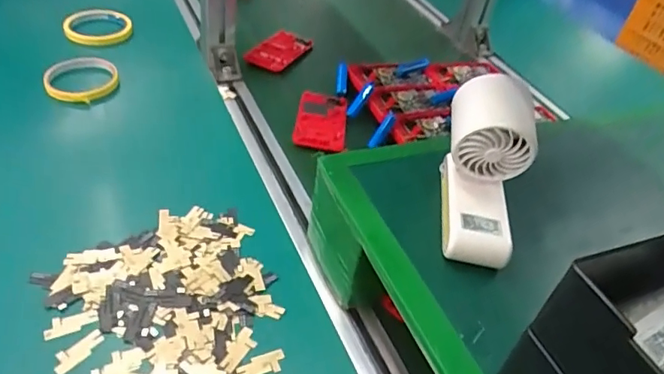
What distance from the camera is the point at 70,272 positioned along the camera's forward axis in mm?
447

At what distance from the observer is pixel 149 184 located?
116.3 centimetres

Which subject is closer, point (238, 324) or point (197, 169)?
point (238, 324)

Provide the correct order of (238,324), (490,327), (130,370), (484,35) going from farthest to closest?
(484,35) > (238,324) > (130,370) > (490,327)

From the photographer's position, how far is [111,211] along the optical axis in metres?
1.28

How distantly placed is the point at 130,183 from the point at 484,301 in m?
1.01

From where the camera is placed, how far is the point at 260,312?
1.457 feet

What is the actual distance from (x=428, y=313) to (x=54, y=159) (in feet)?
3.75

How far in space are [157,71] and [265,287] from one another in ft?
1.85

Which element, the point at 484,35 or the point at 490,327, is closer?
the point at 490,327

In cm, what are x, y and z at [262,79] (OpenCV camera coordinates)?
(-10.2, -15.6, 75.6)

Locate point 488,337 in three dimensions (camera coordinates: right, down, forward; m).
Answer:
(0.100, 0.096, 0.330)

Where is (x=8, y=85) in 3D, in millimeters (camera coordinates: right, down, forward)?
(-742, -234, 1187)

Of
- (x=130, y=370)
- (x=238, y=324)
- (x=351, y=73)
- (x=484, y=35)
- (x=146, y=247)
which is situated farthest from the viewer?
(x=484, y=35)

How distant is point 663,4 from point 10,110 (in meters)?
1.80

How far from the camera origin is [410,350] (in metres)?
0.44

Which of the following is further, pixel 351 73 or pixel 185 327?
pixel 351 73

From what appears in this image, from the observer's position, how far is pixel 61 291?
1.417ft

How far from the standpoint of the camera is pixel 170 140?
41.38 inches

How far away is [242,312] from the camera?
0.44 m

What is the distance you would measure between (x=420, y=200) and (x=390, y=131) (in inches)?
9.50

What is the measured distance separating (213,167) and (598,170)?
2.510 feet

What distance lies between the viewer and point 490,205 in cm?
38.5
